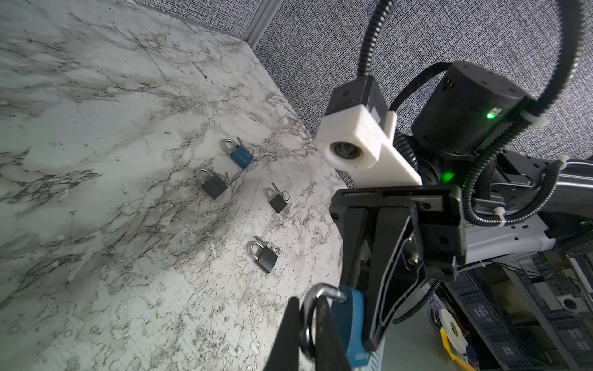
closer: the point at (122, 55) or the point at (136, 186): the point at (136, 186)
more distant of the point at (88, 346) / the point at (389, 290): the point at (88, 346)
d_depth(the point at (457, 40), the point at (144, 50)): 15.9 centimetres
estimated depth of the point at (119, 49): 34.1 centimetres
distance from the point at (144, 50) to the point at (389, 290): 51.7 centimetres
